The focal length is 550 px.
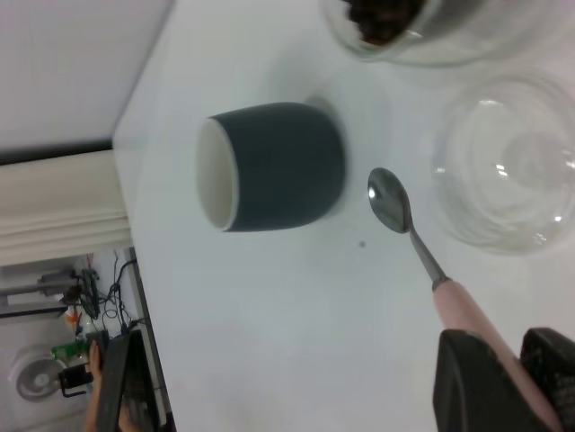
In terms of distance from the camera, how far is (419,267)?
0.346 m

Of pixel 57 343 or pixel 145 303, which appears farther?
pixel 57 343

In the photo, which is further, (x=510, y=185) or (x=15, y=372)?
(x=15, y=372)

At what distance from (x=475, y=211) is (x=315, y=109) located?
0.155 meters

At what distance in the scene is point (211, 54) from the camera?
57.0 cm

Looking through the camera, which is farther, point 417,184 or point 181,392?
point 181,392

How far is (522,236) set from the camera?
27.6 centimetres

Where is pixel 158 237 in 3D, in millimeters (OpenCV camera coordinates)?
(-193, 24, 850)

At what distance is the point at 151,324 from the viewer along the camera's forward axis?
38.73 inches

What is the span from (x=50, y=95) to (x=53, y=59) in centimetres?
10.3

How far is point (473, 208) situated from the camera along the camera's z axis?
0.986ft

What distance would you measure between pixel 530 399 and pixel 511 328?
18.7cm

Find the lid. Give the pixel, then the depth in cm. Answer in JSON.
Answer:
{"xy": [508, 175], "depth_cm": 27.8}

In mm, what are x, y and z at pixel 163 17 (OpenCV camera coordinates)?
(-147, -251, 678)

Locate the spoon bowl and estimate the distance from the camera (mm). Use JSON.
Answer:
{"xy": [388, 201], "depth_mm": 205}

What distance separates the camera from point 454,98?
30.1 cm

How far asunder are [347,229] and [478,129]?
0.463 ft

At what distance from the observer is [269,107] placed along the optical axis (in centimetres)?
39.0

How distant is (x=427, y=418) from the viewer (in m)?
0.364
